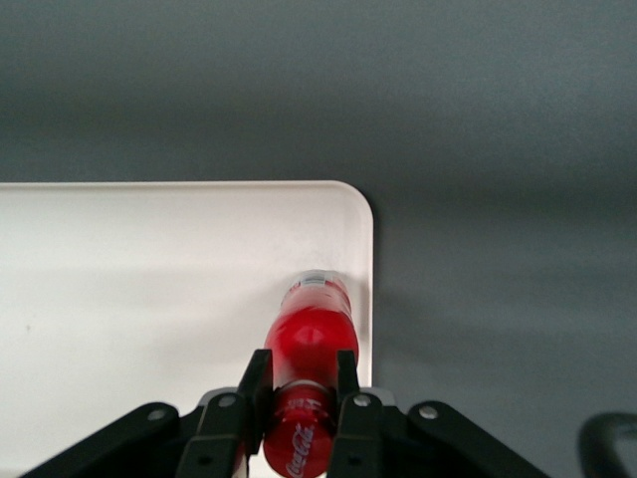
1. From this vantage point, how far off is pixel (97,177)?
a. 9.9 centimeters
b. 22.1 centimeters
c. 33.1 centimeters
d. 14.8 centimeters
c. 33.1 centimeters
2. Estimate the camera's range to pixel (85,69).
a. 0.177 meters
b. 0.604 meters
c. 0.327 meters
c. 0.327 meters
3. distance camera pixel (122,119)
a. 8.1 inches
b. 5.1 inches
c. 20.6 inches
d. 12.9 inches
d. 12.9 inches
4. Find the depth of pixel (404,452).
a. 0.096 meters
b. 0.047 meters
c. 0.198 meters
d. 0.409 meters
a. 0.096 meters
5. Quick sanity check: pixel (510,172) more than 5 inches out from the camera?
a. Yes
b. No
a. Yes
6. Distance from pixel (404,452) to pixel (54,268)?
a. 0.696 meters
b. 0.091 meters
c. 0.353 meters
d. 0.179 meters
c. 0.353 meters
